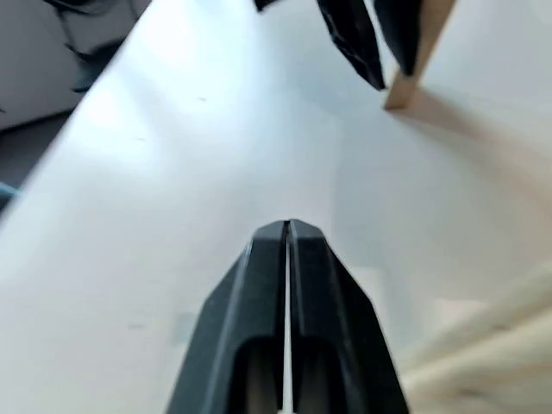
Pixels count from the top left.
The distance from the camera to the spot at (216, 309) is 6 cm.
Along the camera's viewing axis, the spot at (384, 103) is 19 cm out.
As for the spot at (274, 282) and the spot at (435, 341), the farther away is the spot at (435, 341).
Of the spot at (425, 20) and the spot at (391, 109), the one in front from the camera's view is the spot at (425, 20).
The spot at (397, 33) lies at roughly 14 cm from the camera.
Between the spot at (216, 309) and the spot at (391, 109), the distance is 19 cm.
